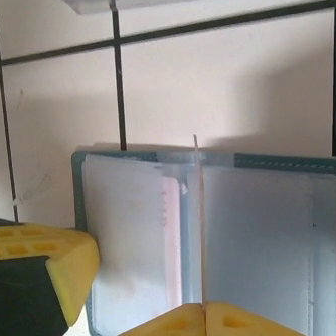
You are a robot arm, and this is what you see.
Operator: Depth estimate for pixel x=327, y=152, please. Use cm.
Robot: 13.1 centimeters
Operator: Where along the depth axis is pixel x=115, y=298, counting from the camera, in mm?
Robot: 199 millimeters
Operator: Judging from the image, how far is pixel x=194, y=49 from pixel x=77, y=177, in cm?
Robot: 9.2 centimeters
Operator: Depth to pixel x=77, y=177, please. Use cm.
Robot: 20.9 centimeters
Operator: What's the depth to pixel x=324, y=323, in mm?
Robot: 136 millimeters
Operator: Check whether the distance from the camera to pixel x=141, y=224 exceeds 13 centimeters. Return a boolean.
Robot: True
